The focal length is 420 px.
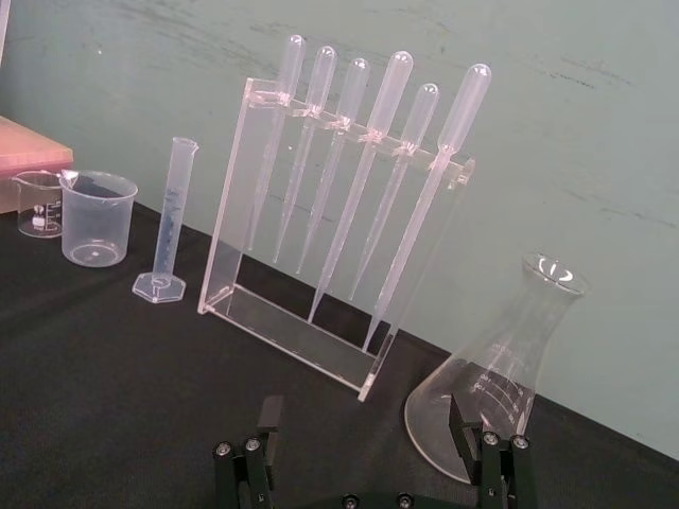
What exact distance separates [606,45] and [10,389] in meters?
0.666

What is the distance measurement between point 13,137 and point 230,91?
354 mm

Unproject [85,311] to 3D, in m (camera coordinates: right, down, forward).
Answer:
(-0.193, 0.037, 0.310)

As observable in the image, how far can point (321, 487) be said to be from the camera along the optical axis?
9.74 inches

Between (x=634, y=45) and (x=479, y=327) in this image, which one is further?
(x=479, y=327)

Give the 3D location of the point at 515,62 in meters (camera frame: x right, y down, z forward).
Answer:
(0.223, -0.259, 0.539)

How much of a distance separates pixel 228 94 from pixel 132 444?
0.597 metres

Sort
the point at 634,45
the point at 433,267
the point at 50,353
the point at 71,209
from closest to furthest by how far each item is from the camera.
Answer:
1. the point at 50,353
2. the point at 71,209
3. the point at 634,45
4. the point at 433,267

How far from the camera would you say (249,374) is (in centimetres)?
30.7

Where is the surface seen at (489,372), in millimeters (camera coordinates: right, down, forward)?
(95, 72, 270)

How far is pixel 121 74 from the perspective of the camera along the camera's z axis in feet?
2.450

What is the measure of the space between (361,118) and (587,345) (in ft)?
1.578

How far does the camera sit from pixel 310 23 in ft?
1.997

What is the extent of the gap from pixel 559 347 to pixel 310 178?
0.474 m

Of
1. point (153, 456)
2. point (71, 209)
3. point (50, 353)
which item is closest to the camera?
point (153, 456)

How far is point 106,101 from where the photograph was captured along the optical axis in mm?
778

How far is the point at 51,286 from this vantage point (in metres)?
0.320

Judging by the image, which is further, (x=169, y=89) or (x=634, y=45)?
(x=169, y=89)

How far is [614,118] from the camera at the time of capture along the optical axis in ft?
1.709

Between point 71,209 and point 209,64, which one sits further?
point 209,64

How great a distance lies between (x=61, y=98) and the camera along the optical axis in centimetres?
81.3

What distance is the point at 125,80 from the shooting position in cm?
74.7

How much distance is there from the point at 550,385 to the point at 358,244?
1.244 ft
